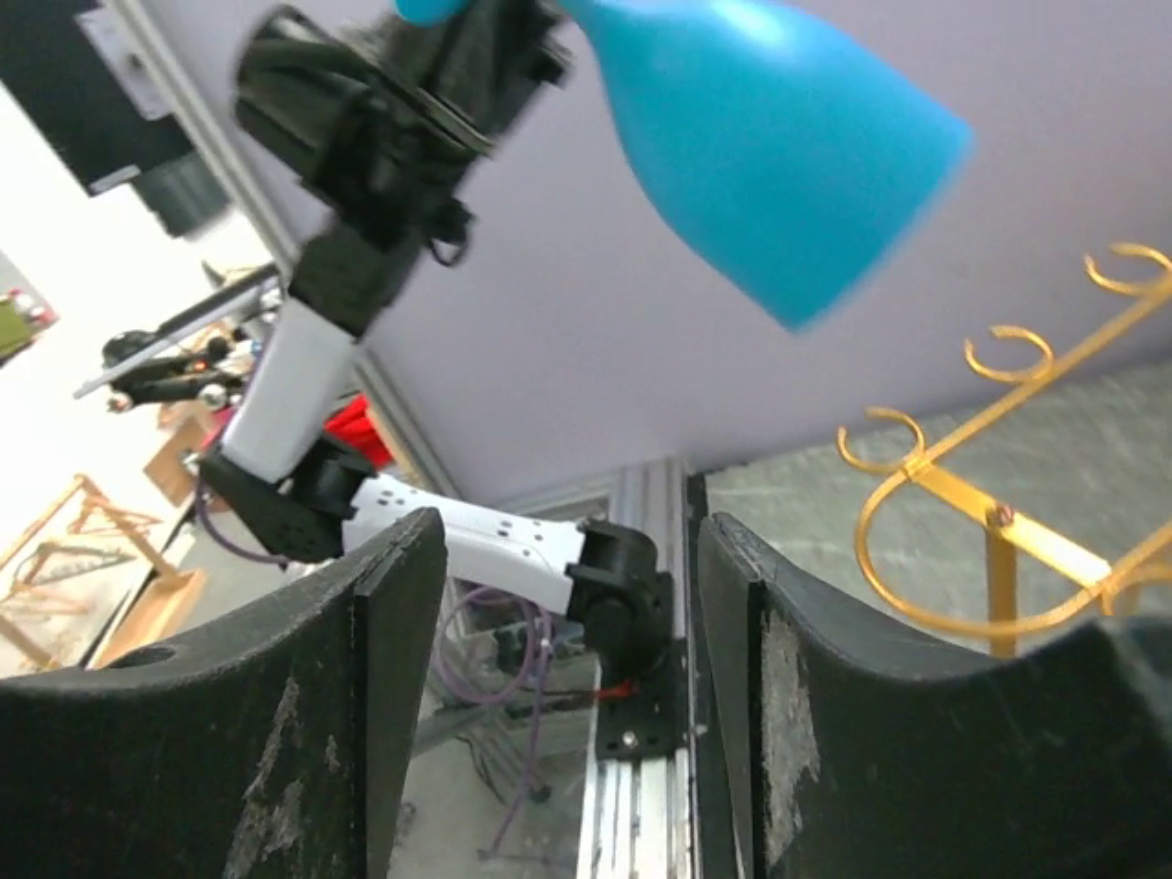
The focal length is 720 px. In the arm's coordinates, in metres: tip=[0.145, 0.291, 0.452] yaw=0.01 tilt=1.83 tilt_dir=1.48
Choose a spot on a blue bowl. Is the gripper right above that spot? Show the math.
Blue bowl: at (770, 147)
Going straight down, the gripper lands: below the image
Error right in the image ~ 0.065 m
Error up in the image ~ 0.091 m
Image right, in the arm's axes = (cos(yaw), sin(yaw)) = (cos(0.01), sin(0.01)) = (1.000, 0.010)
Image up, in the arm's axes = (-sin(yaw), cos(yaw)) = (-0.010, 1.000)
Move = error right * image right + error up * image up = 0.065 * (1.000, 0.010) + 0.091 * (-0.010, 1.000) = (0.064, 0.092) m
Goal = tip + move = (0.145, 0.291) + (0.064, 0.092) = (0.209, 0.383) m
Length of the move = sqrt(0.064**2 + 0.092**2) = 0.112 m
Lined up (within 0.02 m)? 0.112 >= 0.02, so no
